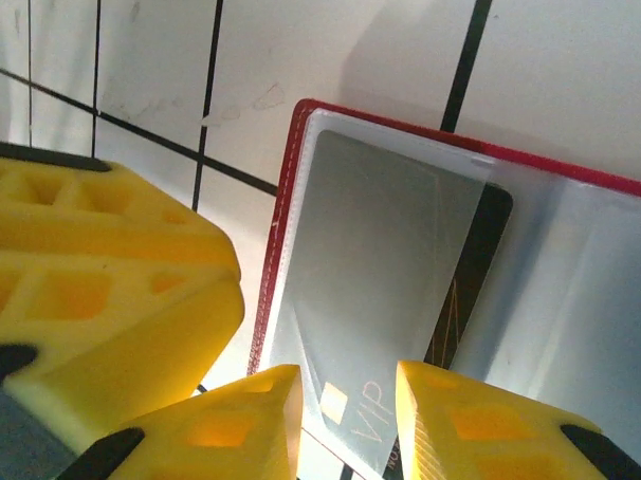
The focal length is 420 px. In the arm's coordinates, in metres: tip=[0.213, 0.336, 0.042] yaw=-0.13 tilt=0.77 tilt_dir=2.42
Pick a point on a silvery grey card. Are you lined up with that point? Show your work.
Silvery grey card: pixel (370, 291)
Where the gripper would land if lowered vertically: (397, 357)
Offset right in the picture ~ -0.008 m
Offset up in the picture ~ 0.017 m
Picture right, in the arm's axes = (cos(yaw), sin(yaw)) = (cos(-0.13), sin(-0.13)) = (0.992, -0.130)
Picture up, in the arm's axes = (-sin(yaw), cos(yaw)) = (0.130, 0.992)
Move = offset right * picture right + offset up * picture up = -0.008 * (0.992, -0.130) + 0.017 * (0.130, 0.992) = (-0.006, 0.018) m
Target = tip + move = (0.213, 0.336) + (-0.006, 0.018) = (0.207, 0.354) m
Distance to move = sqrt((-0.006)**2 + 0.018**2) = 0.019 m
Lined up (within 0.02 m)? 0.019 < 0.02, so yes
